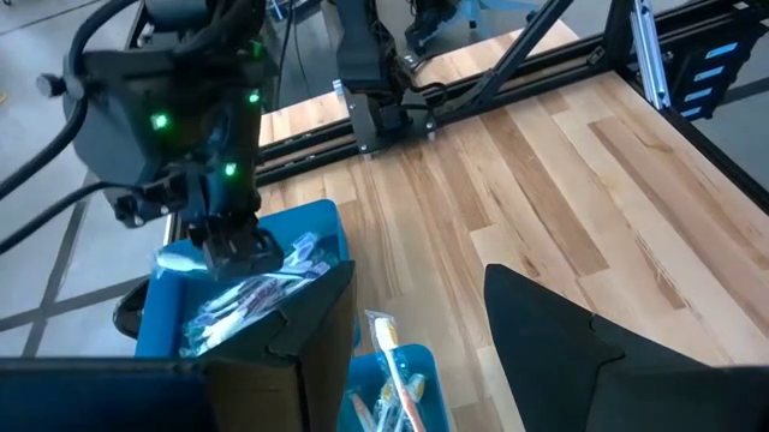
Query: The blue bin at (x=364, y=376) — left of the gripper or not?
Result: yes
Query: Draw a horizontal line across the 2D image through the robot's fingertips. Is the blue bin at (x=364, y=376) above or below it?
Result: In the 2D image, the blue bin at (x=364, y=376) is below the robot's fingertips.
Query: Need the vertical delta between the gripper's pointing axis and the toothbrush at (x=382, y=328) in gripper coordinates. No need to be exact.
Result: Go 0.17 metres down.
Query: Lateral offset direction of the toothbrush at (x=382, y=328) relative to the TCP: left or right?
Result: Looks like left.
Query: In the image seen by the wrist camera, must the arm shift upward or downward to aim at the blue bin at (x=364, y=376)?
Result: Down, in the camera frame.
